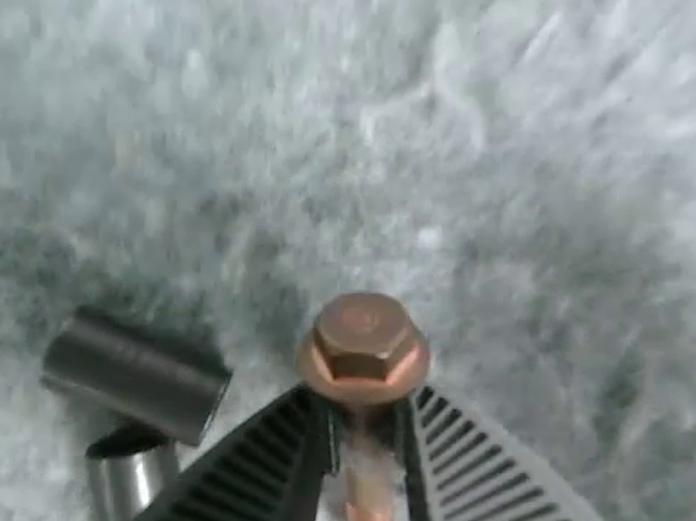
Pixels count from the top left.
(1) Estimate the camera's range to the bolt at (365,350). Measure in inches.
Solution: 4.0 inches
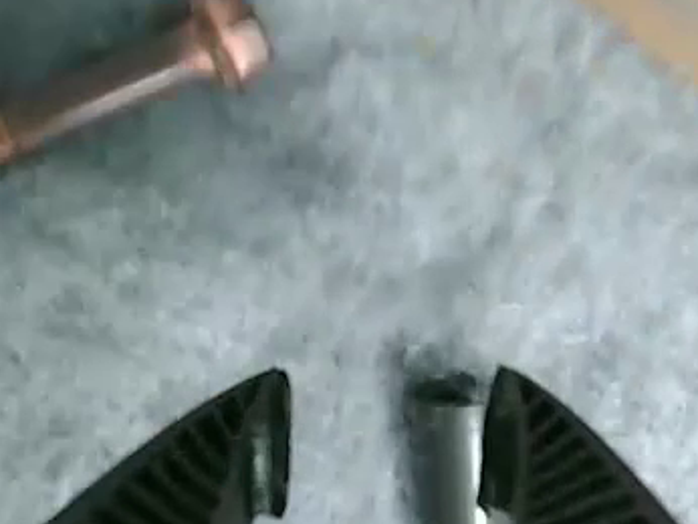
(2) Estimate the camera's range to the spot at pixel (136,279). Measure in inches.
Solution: 6.3 inches
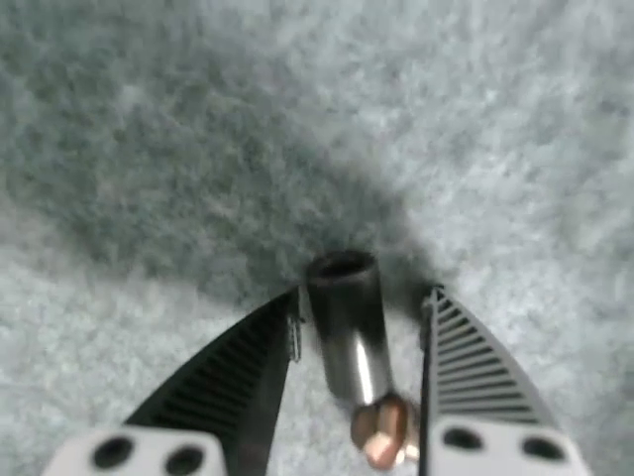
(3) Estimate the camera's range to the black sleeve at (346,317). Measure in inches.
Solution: 4.1 inches
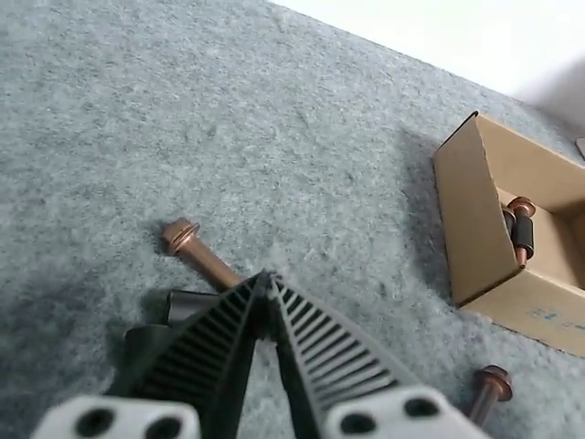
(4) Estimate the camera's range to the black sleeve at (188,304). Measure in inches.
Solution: 6.6 inches
